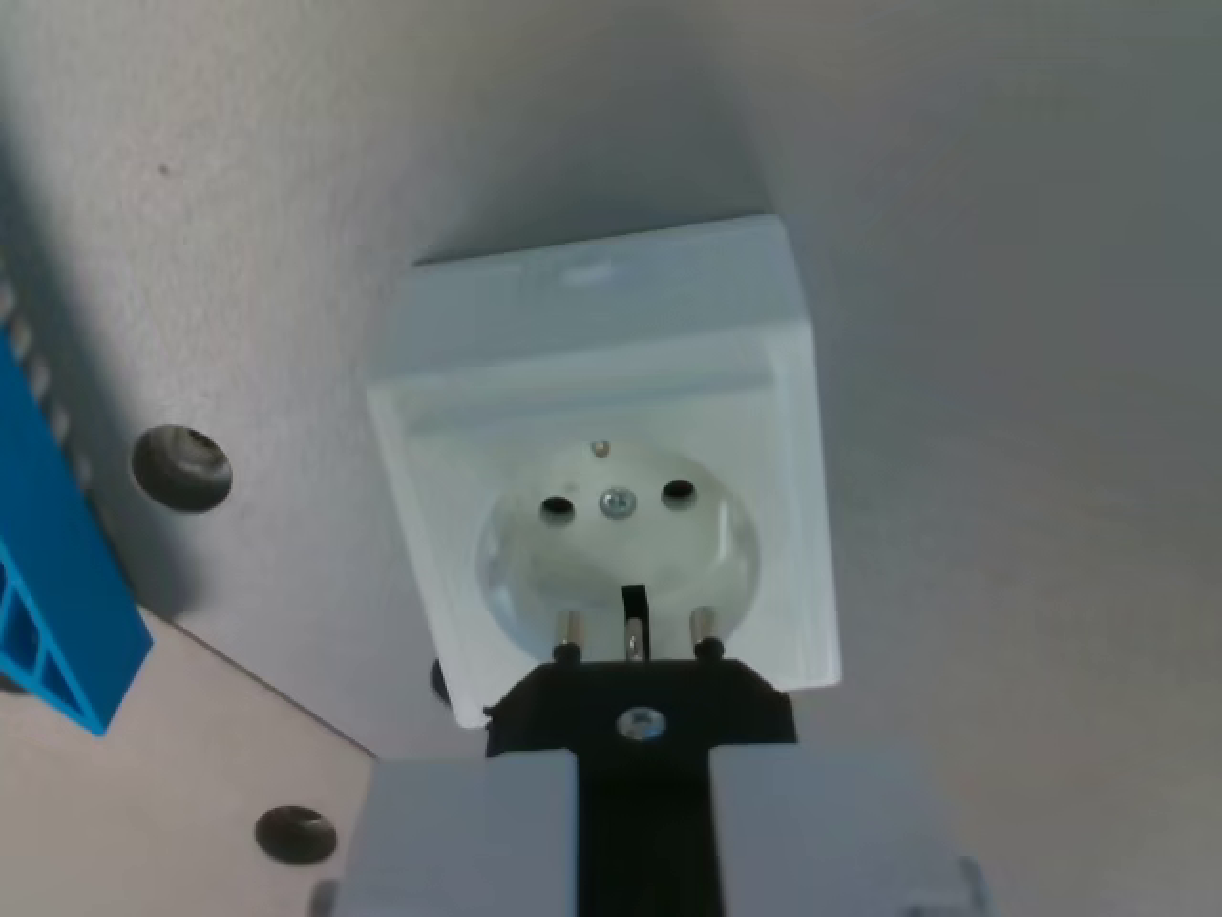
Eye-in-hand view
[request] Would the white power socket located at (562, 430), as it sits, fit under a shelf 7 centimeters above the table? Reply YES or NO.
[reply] YES
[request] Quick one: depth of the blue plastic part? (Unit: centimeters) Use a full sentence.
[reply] The z-distance from the camera to the blue plastic part is 20.1 centimeters.
